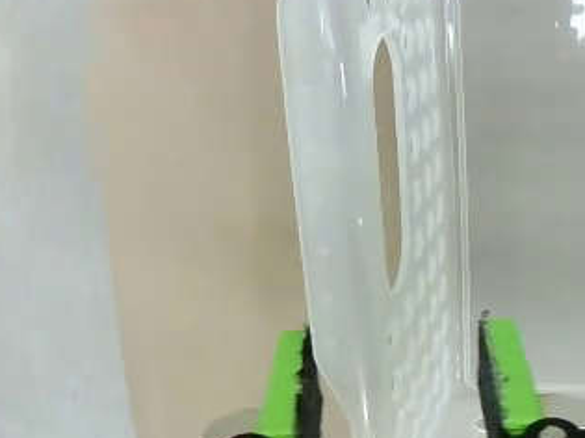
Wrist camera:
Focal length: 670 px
depth at pixel (556, 125):
6.8 in
depth at pixel (470, 329):
8.1 in
depth at pixel (526, 12):
6.4 in
depth at pixel (45, 54):
32.7 in
depth at pixel (519, 192):
7.2 in
